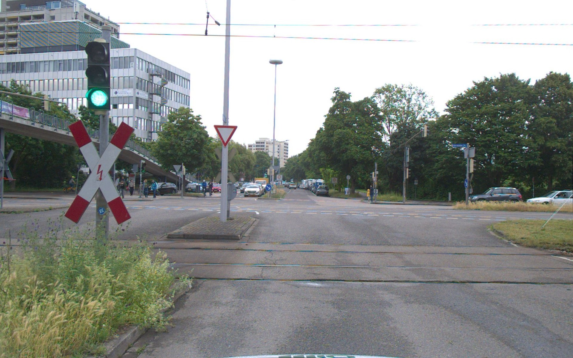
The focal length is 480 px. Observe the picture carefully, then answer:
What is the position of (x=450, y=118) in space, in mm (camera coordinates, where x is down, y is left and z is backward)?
(-6511, -18887, -57259)

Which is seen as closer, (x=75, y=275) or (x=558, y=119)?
(x=75, y=275)

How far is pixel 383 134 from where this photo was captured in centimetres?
6417

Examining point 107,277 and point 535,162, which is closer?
point 107,277

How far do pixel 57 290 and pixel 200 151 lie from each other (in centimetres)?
4667

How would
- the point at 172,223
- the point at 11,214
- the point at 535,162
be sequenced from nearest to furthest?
the point at 172,223
the point at 11,214
the point at 535,162

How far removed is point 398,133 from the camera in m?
62.6

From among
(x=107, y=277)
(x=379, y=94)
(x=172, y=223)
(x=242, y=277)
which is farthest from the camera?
(x=379, y=94)

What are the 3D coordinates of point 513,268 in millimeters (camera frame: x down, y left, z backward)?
(1740, -4375, -9477)

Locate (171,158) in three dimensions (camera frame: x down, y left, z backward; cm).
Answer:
(-172, 1251, -5023)

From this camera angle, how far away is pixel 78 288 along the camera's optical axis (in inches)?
205

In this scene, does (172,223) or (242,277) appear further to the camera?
(172,223)

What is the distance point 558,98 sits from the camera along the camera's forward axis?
52321 mm

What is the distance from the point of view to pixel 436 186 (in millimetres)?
60256

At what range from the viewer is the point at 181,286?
647cm

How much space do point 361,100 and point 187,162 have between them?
1107 inches

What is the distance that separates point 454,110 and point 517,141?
7881 mm

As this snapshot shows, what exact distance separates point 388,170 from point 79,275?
67.2m

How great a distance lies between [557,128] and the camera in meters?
52.2

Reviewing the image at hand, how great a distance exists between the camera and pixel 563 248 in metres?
13.1

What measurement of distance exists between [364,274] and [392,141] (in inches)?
2185

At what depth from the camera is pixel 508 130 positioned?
57.5 metres

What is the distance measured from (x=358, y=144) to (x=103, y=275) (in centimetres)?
6220
